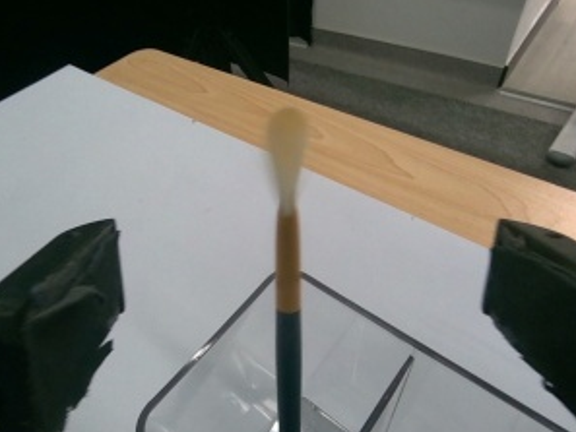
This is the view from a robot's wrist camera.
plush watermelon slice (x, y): not visible
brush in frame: yes
